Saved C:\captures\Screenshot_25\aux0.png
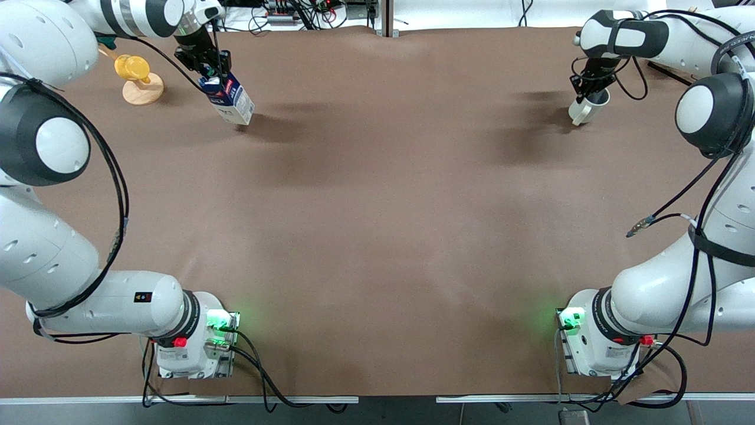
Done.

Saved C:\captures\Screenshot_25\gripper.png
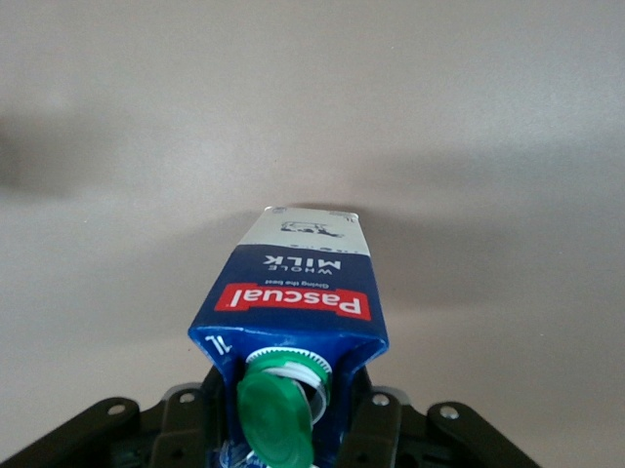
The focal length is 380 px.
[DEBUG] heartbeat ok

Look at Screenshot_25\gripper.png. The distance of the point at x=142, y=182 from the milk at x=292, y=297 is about 27.1 cm.
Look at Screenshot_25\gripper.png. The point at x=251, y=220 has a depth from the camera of 35.6 cm.
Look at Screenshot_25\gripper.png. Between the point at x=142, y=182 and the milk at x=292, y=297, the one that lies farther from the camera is the point at x=142, y=182.
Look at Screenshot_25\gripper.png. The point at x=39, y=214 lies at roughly 35.8 cm from the camera.
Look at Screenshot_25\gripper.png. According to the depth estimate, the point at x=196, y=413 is 10.7 cm from the camera.
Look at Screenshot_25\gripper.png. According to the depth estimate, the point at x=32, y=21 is 32.8 cm from the camera.
